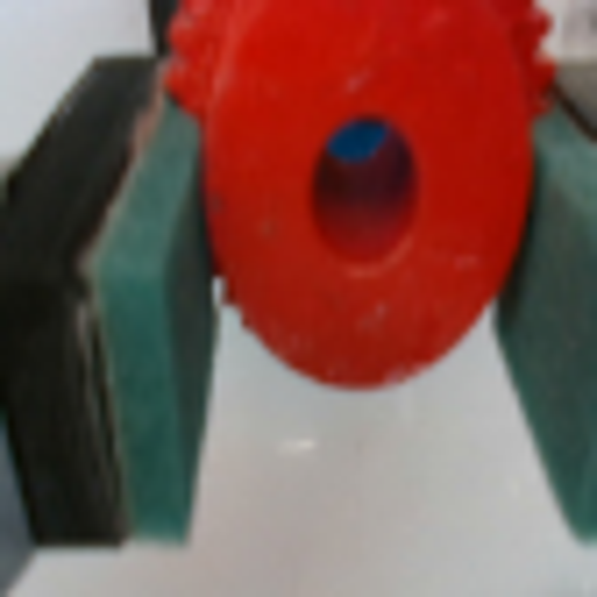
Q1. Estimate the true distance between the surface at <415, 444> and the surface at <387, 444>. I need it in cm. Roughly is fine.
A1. 2

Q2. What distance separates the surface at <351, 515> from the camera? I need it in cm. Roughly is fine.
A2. 34

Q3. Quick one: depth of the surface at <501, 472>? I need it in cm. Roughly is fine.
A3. 33

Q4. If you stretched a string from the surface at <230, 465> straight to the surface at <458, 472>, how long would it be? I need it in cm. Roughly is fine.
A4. 15

